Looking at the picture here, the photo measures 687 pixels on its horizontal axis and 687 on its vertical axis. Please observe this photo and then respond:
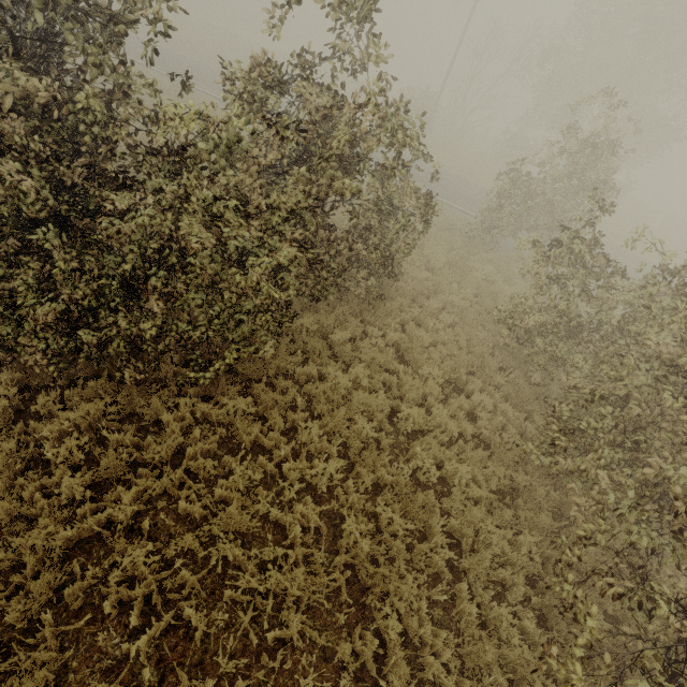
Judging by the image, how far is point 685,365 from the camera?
484cm

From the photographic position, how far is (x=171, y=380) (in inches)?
247

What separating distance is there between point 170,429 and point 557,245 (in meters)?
8.63

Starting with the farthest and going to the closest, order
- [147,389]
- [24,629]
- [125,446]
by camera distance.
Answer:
1. [147,389]
2. [125,446]
3. [24,629]

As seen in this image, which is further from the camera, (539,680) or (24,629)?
(539,680)

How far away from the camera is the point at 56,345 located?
17.0 feet

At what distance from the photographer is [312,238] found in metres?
6.26

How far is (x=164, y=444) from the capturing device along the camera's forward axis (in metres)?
4.96

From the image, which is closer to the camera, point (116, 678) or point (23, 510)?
point (116, 678)

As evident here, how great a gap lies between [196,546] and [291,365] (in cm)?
370

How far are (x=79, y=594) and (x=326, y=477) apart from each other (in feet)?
11.0

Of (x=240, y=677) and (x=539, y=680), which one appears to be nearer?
(x=240, y=677)

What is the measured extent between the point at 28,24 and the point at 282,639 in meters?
8.58

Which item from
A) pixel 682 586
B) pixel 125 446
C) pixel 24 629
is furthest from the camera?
pixel 125 446

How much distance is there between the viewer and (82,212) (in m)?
4.89

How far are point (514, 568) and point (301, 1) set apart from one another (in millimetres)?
9086

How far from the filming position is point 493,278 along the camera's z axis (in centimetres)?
1309

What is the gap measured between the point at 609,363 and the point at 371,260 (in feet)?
18.5

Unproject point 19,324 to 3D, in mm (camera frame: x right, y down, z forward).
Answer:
(-4641, -269, 4926)

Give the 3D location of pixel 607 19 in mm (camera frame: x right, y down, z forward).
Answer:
(16674, -20478, 21734)

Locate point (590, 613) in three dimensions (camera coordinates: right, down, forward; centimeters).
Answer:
(281, 306, 389)
